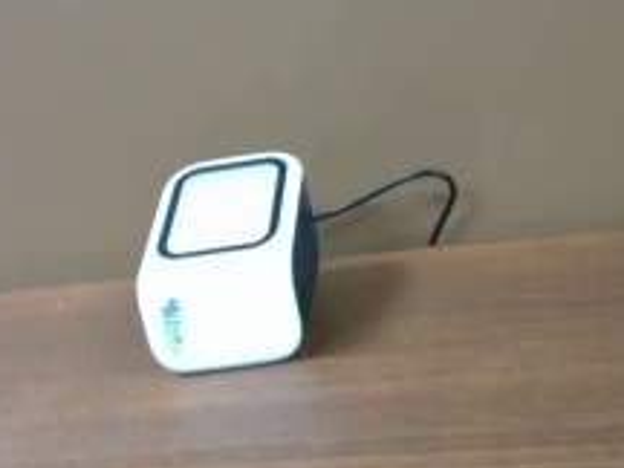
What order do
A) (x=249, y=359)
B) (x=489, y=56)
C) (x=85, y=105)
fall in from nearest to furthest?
(x=249, y=359)
(x=489, y=56)
(x=85, y=105)

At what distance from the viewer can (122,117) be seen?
688 millimetres

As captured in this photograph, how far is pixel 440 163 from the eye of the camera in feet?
2.08

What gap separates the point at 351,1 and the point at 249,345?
228 millimetres

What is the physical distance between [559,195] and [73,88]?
33.9 cm

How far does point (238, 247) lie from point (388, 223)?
0.15 meters

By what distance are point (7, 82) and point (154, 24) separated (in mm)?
120

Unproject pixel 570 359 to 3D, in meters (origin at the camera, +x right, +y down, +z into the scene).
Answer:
(0.134, 0.065, 0.472)

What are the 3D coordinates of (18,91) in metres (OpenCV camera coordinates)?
(-0.195, -0.098, 0.702)

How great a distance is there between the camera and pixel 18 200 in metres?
0.74

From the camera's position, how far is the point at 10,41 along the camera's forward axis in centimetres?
68.8

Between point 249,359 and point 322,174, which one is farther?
point 322,174

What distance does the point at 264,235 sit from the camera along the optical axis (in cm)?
54.8

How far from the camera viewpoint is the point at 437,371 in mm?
493

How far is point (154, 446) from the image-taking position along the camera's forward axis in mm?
499

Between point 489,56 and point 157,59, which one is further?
point 157,59

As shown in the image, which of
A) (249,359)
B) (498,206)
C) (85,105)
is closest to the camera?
(249,359)

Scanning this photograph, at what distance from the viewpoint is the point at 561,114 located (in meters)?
0.59

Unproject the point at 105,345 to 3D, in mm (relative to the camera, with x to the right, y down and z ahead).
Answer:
(-124, 70, 625)

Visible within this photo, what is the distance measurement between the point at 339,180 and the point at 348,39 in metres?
0.10

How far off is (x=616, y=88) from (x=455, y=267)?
15.6 centimetres

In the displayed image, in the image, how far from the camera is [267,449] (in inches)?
18.47
